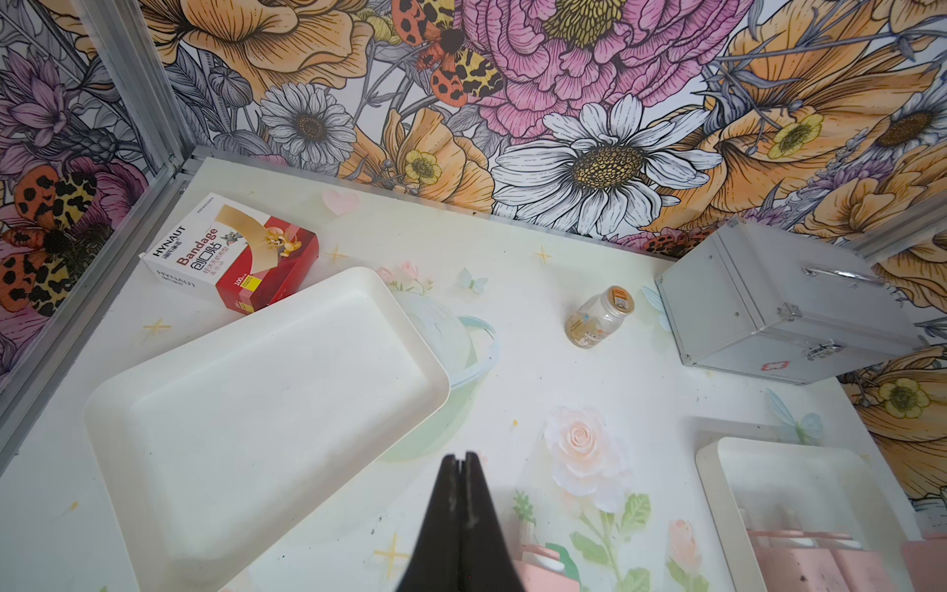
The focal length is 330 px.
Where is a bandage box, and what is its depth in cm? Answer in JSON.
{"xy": [235, 255], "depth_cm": 36.4}
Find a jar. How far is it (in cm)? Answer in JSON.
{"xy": [600, 315], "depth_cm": 43.8}
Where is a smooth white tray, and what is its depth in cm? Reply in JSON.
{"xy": [764, 477], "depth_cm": 46.0}
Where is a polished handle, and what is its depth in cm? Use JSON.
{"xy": [814, 270], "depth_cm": 46.0}
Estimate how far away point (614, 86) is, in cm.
43.0
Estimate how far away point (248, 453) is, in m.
0.312
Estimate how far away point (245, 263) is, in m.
0.363
